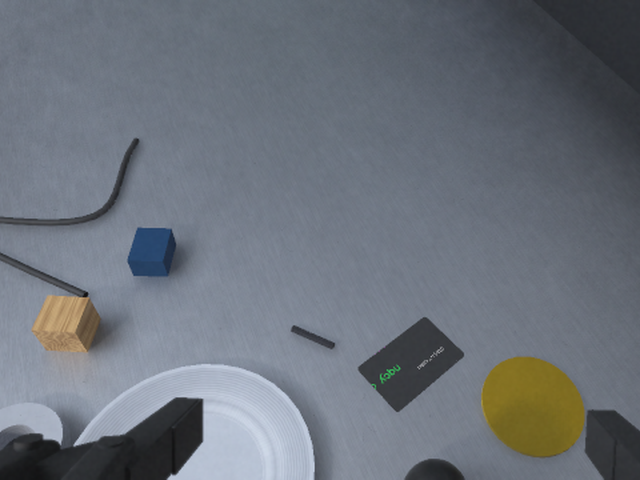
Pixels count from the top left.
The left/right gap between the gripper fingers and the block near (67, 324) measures 27.1cm left.
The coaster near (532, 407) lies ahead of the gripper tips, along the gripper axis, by 34.9cm.
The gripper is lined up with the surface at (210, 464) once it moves 14.6cm left and 15.0cm down.
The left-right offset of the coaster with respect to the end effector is 11.5cm right.
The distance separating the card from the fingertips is 38.2cm.
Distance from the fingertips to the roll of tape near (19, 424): 41.5cm.
